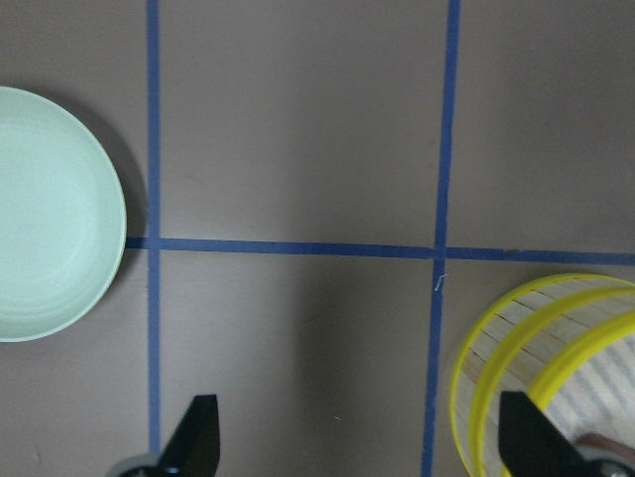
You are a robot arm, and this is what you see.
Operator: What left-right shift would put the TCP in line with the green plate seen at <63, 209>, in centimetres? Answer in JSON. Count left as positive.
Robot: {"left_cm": 22.8}
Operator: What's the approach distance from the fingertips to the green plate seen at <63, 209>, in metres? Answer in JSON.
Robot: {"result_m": 0.231}
